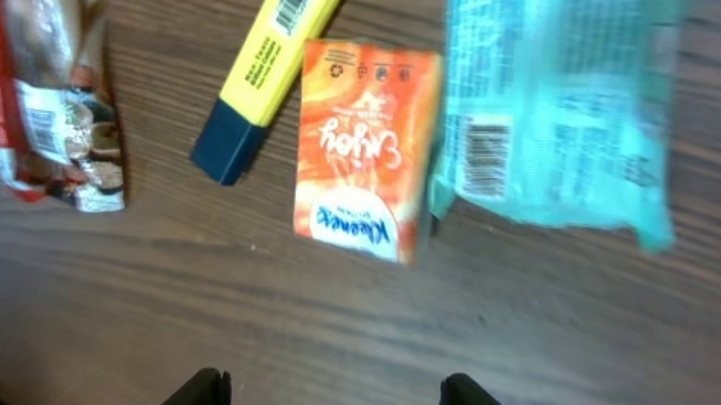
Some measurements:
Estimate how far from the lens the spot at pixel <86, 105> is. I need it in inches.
around 9.3 inches
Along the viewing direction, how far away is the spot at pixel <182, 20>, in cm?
around 22.4 centimeters
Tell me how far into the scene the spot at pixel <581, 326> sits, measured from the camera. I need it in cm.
around 18.7 centimeters
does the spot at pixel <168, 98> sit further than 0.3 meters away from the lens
nope
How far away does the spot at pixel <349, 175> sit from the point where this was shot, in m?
around 0.177 meters
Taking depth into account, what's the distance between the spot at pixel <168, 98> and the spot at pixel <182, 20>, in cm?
around 3.7 centimeters
